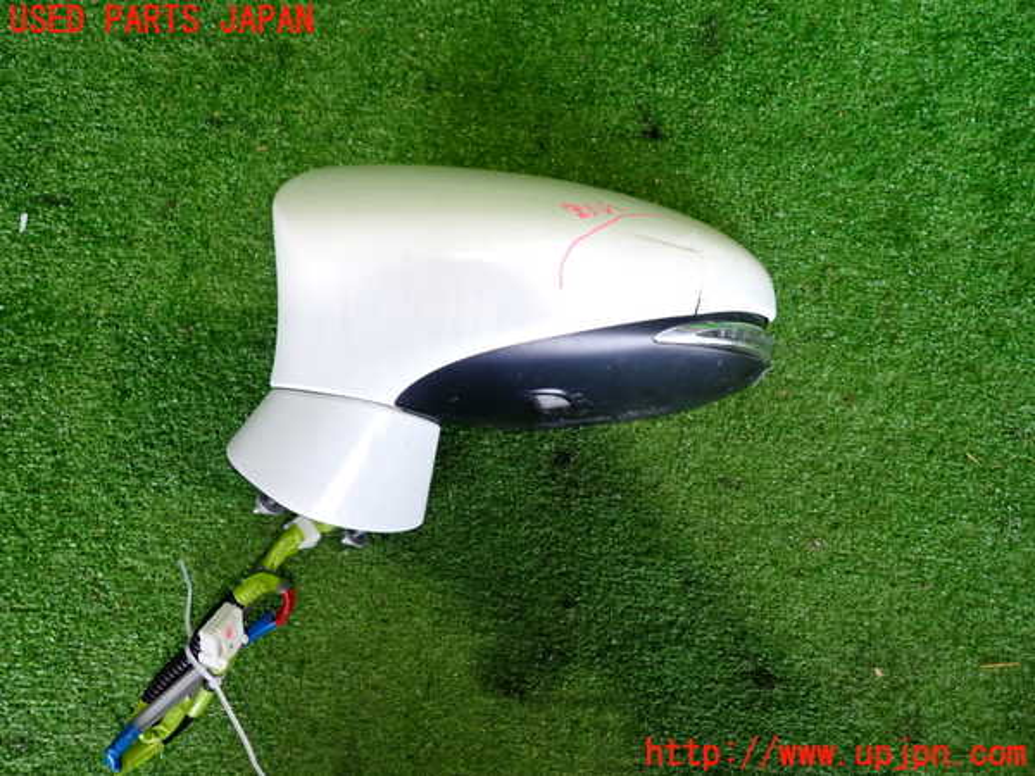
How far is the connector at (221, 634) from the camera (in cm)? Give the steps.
Edges: (241, 608), (201, 664)
Real span ~ 4.0 cm
Apparent span = sqrt((241 - 201)**2 + (664 - 608)**2) = 69 px
Focal length ~ 750 px
Distance = focal length * real span / apparent span = 750 * 4.0 / 69 = 43.5 cm
